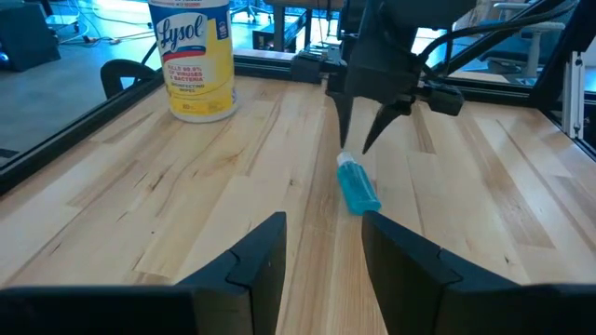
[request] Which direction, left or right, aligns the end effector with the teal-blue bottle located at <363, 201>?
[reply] Right
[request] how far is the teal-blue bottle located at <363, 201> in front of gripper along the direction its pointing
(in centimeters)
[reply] Around 19.4 cm
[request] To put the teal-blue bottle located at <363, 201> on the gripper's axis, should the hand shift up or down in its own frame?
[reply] Down
